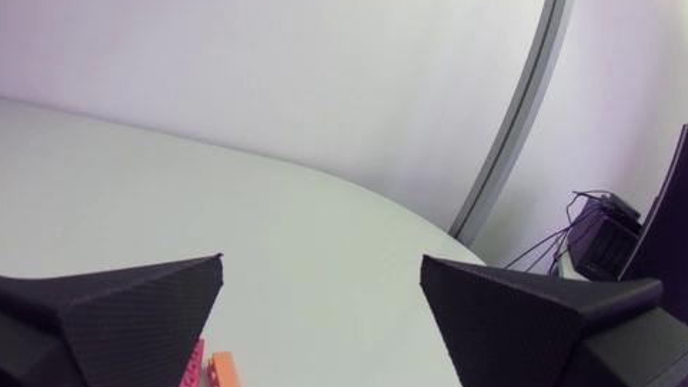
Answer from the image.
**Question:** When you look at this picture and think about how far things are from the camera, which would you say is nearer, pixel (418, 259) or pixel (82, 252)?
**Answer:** pixel (82, 252)

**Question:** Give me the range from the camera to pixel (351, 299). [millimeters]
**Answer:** 451

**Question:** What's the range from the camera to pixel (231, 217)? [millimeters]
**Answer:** 524

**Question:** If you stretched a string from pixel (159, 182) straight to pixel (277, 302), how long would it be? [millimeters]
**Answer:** 329

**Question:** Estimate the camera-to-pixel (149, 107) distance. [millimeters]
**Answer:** 690

